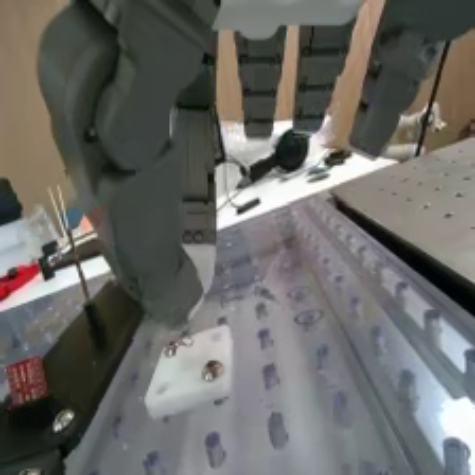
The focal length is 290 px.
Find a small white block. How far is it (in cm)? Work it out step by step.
Pixel: (177, 384)
Edges: (150, 386), (232, 357)
Apparent span = √((232 - 150)² + (386 - 357)²) = 87 px
True span ≈ 4.1 cm
Depth = focal length × true span / apparent span = 290 × 4.1 / 87 = 13.7 cm
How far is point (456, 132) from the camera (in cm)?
258.8
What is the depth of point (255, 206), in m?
0.702
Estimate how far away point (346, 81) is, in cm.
234.0
